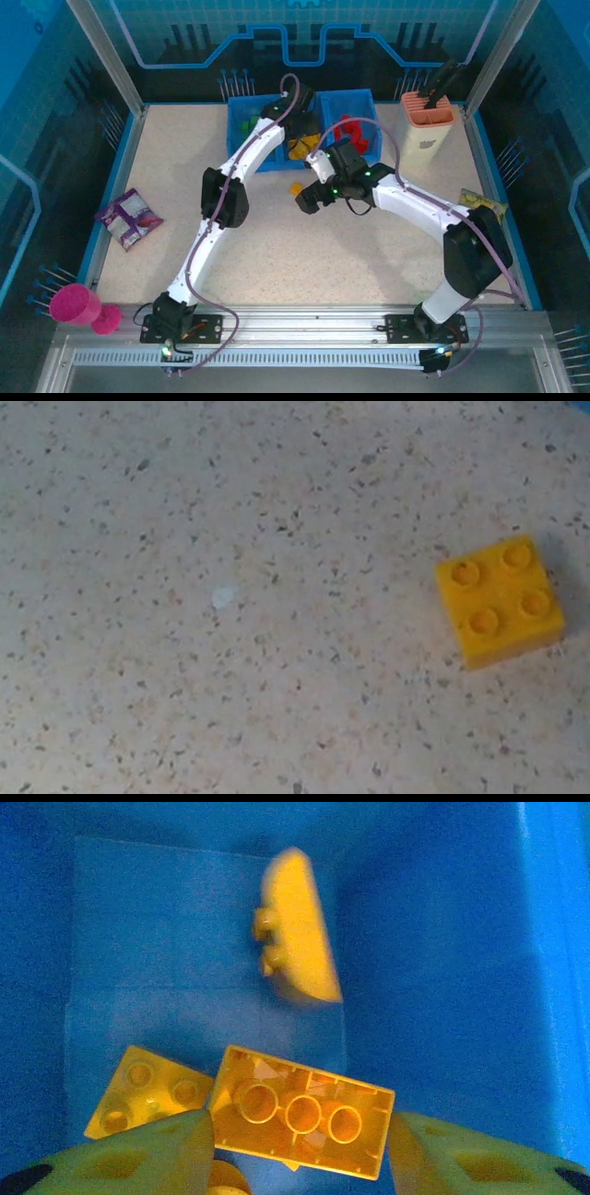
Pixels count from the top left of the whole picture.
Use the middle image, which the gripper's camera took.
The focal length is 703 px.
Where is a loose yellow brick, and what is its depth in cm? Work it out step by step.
Position in the image: (499, 600)
Edges: (452, 618), (551, 584)
Span in pixels = √((551 - 452)² + (618 - 584)²) = 105 px
True span ≈ 3.1 cm
Depth = focal length × true span / span in pixels = 703 × 3.1 / 105 = 20.8 cm
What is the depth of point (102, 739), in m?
0.240
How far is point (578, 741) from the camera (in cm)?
21.7
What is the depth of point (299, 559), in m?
0.244
